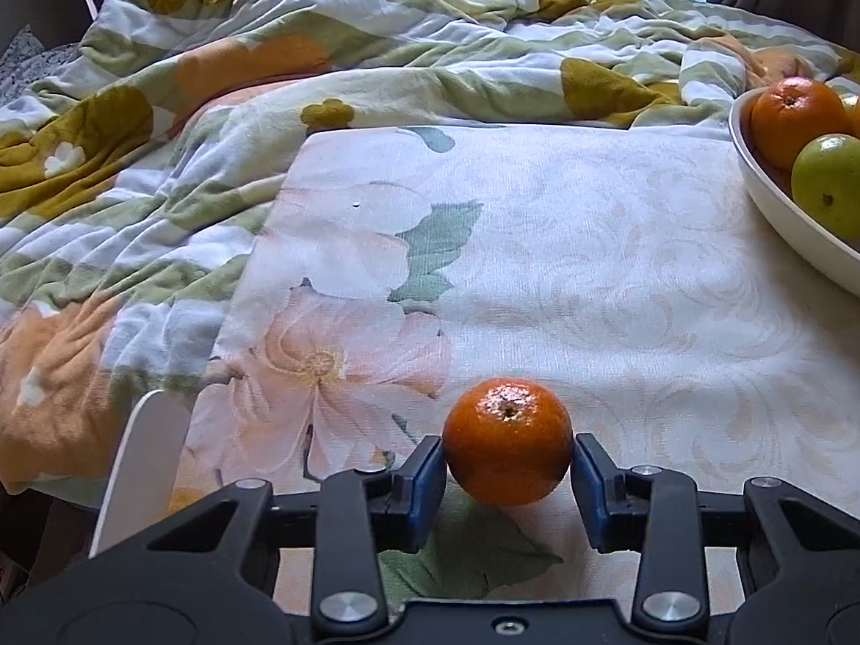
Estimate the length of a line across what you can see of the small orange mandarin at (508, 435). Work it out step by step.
Real size: about 3.2 cm
Edge pixels: (492, 505), (522, 379)
Size in pixels = sqrt((522 - 492)^2 + (505 - 379)^2) = 130 px
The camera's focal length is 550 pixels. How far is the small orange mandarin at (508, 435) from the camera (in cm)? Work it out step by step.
Depth = focal length * real size / size in pixels = 550 * 3.2 / 130 = 13.5 cm
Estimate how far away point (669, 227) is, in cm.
24.8
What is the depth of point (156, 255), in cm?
48.9
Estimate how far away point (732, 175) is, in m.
0.280
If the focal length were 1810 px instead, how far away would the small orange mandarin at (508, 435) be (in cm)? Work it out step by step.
Depth = focal length * real size / size in pixels = 1810 * 3.2 / 130 = 44.6 cm
